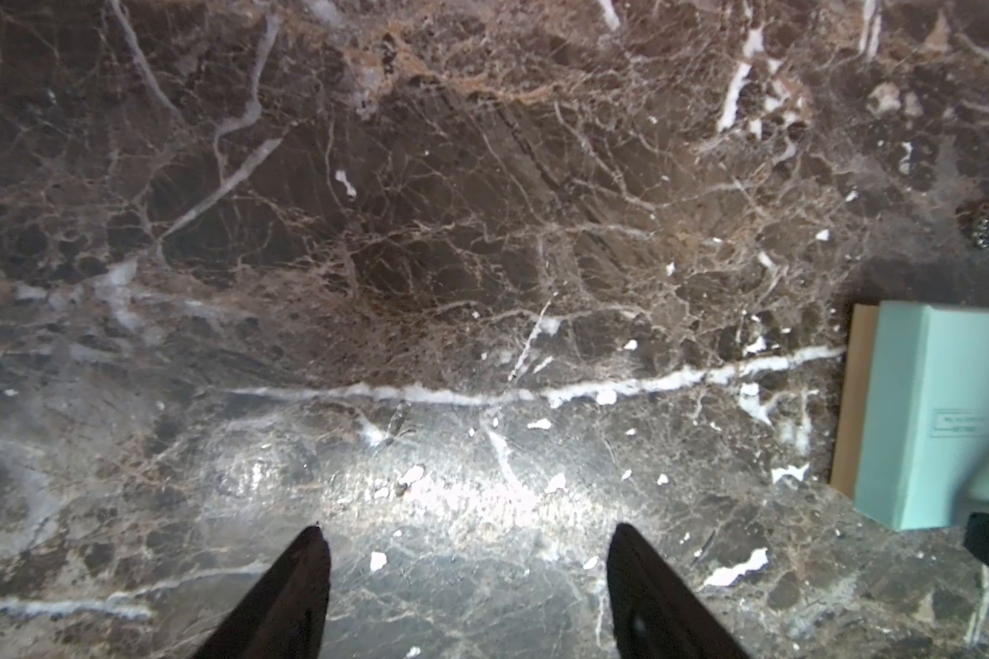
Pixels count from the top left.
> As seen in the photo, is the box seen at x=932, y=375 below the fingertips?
No.
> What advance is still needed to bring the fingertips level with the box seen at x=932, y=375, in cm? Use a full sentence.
Measured along the approach axis, the fingertips are short of the box seen at x=932, y=375 by 6.7 cm.
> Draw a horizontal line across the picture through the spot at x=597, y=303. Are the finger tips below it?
Yes.
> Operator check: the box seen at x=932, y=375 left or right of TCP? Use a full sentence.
The side of the gripper that the box seen at x=932, y=375 is on is the right.
